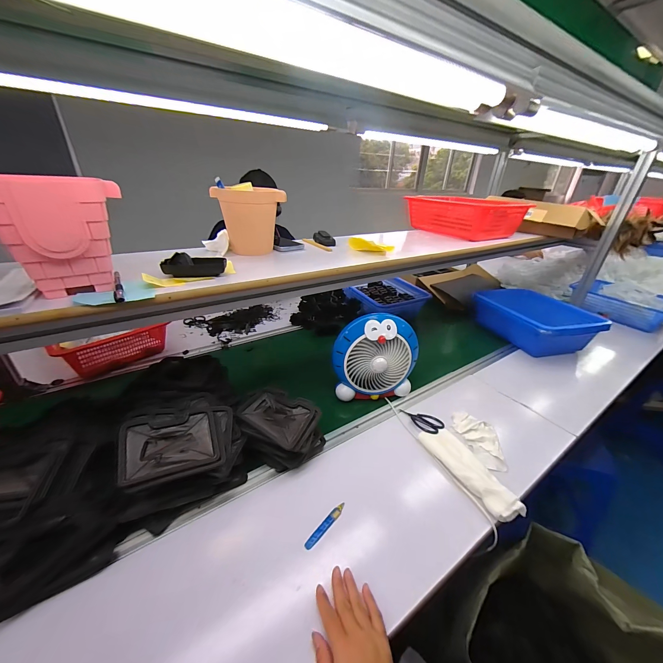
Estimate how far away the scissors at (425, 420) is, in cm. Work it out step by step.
Edges: (400, 411), (444, 423)
True span across the line of sight ≈ 11.9 cm
Span in pixels = √((444 - 400)² + (423 - 411)²) = 46 px
Focal length ≈ 290 px
Distance from the camera = focal length · true span / span in pixels = 290 · 11.9 / 46 = 75.0 cm
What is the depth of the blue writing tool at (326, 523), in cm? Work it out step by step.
Edges: (344, 503), (305, 548)
True span across the line of sight ≈ 10.8 cm
Span in pixels = √((344 - 305)² + (548 - 503)²) = 60 px
Distance from the camera = focal length · true span / span in pixels = 290 · 10.8 / 60 = 52.2 cm
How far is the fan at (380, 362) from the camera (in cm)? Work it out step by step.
Edges: (375, 313), (375, 399)
True span across the line of sight ≈ 24.3 cm
Span in pixels = 399 - 313 = 86 px
Distance from the camera = focal length · true span / span in pixels = 290 · 24.3 / 86 = 81.9 cm
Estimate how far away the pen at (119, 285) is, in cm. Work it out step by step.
Edges: (116, 271), (120, 303)
True span across the line of sight ≈ 5.3 cm
Span in pixels = √((120 - 116)² + (303 - 271)²) = 32 px
Distance from the camera = focal length · true span / span in pixels = 290 · 5.3 / 32 = 48.0 cm
